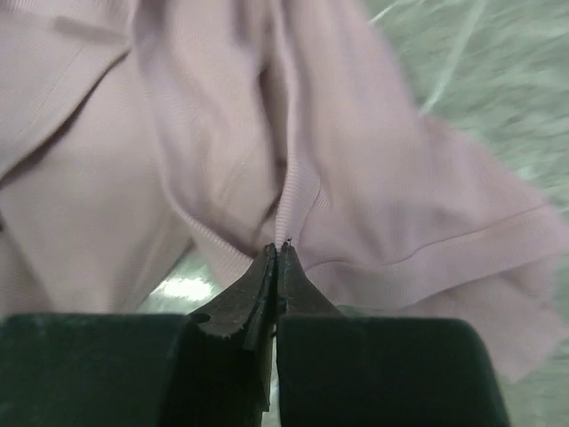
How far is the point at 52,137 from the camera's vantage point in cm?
17.3

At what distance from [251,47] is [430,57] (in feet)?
0.329

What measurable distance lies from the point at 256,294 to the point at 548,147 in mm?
198

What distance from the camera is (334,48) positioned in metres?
0.174

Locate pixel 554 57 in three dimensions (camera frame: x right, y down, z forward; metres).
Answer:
(0.149, -0.087, 0.196)

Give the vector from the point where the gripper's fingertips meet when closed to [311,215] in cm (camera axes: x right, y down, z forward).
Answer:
(1.5, -1.6, 2.2)

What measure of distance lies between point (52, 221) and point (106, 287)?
42mm

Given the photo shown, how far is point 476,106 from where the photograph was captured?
0.195m

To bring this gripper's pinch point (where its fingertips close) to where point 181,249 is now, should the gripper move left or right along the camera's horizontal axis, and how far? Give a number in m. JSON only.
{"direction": "left", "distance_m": 0.053}

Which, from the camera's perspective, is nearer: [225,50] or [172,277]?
[225,50]

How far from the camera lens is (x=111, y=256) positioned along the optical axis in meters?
0.174

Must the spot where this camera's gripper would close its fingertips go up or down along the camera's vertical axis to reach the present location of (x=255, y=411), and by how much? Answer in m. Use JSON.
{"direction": "down", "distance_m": 0.026}

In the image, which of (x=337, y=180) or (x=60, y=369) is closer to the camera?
(x=60, y=369)

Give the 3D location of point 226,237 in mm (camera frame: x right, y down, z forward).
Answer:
(-31, 12, 166)

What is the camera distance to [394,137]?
17.6cm

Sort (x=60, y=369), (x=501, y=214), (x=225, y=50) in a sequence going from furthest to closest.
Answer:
(x=501, y=214)
(x=225, y=50)
(x=60, y=369)

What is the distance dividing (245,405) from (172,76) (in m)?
0.150

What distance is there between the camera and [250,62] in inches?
6.33

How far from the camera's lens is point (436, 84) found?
0.194 m

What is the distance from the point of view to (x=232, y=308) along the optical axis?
8.4cm

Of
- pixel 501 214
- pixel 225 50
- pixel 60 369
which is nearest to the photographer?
pixel 60 369

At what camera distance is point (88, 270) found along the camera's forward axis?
173mm

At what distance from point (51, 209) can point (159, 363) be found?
178 millimetres

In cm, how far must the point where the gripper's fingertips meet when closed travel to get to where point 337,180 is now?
5.1

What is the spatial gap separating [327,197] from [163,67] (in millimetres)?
101

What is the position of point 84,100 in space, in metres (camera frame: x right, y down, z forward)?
(-0.105, -0.056, 0.174)

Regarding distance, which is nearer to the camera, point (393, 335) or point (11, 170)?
point (393, 335)
